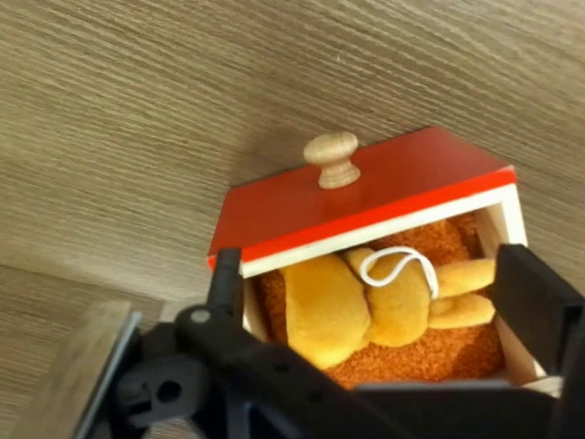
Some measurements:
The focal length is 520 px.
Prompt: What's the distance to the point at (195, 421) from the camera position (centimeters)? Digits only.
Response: 11.4

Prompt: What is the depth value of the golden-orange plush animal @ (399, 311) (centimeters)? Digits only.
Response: 23.3

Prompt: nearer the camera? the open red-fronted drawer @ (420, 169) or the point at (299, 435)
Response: point at (299, 435)

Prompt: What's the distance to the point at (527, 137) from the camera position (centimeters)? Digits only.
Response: 27.0

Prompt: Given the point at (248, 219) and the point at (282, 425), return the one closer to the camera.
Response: point at (282, 425)

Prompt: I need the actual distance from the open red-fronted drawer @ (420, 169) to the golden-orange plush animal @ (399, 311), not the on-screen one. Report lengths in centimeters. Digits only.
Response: 6.5

